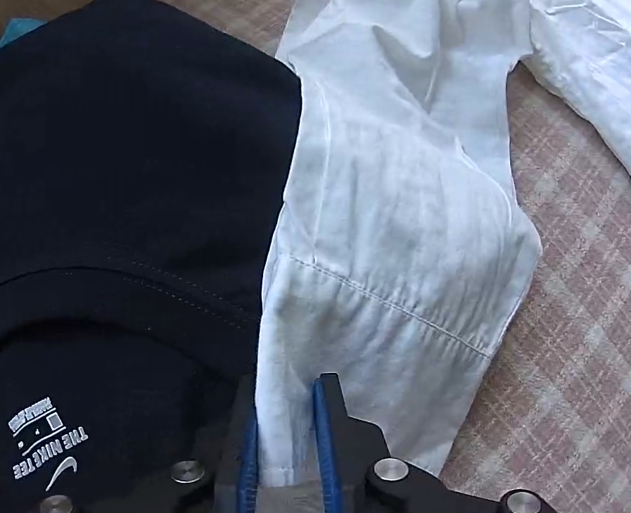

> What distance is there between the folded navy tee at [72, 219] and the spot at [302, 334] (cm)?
9.4
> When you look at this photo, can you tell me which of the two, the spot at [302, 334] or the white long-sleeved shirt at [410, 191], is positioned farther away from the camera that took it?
white long-sleeved shirt at [410, 191]
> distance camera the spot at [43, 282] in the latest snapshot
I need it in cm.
12.7
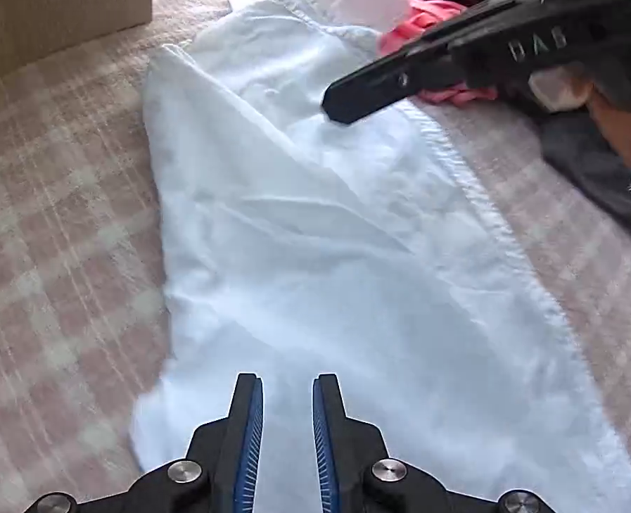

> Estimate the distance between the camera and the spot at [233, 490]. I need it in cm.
7.2
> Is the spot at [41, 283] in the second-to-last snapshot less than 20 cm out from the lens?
yep
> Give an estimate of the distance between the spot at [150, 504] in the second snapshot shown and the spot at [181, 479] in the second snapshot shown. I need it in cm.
0.9
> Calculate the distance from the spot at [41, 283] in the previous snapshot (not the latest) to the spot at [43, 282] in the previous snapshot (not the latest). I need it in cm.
0.1
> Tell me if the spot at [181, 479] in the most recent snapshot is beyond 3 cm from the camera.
yep
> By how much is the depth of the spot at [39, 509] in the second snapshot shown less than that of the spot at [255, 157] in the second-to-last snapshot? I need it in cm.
9.4
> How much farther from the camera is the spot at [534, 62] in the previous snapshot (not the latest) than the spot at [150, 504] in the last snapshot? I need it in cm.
16.2
